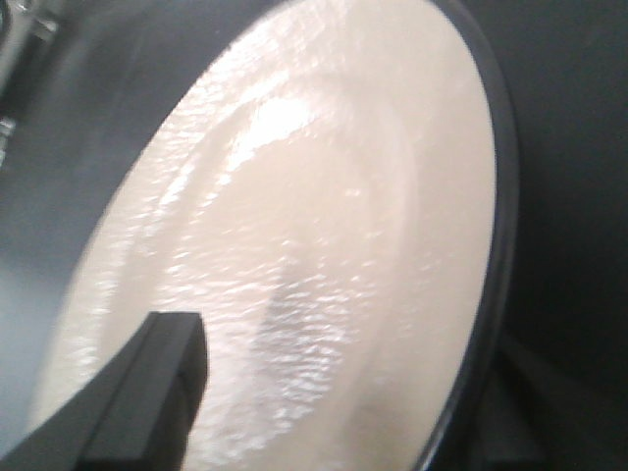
Distance of pixel x=500, y=48 from the lens in m? 0.15 metres.
What depth would a depth sensor at the camera report for pixel x=279, y=75 in m? 0.21 metres.
How far does the camera sit from pixel x=465, y=384 in m? 0.09 metres.
what is distance of pixel x=255, y=114 to the camera
(in m) 0.21 metres.
how far away is pixel x=521, y=78 from the camera in this shot
(in m) 0.14 metres.
In terms of distance to the camera, which is greater: pixel x=438, y=143 or pixel x=229, y=298? Pixel x=229, y=298.
